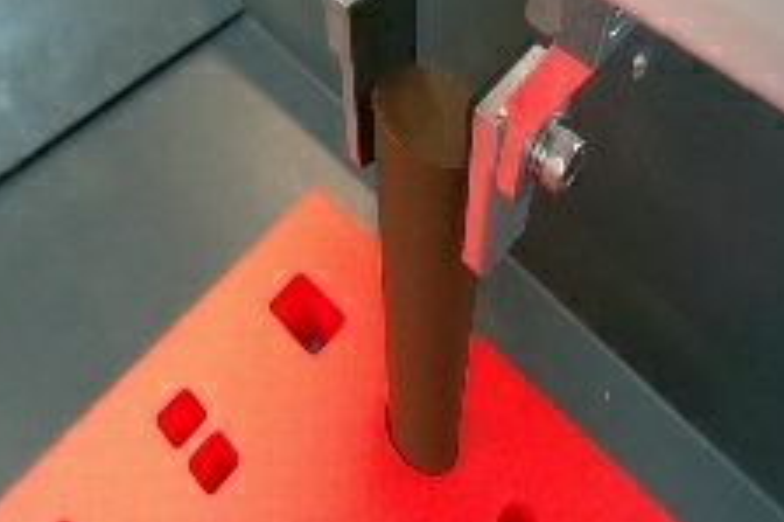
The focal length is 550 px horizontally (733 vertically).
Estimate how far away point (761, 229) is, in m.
0.251
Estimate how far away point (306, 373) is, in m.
0.264
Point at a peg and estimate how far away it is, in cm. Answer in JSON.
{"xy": [421, 264], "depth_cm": 15.4}
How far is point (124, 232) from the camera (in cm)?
36.4
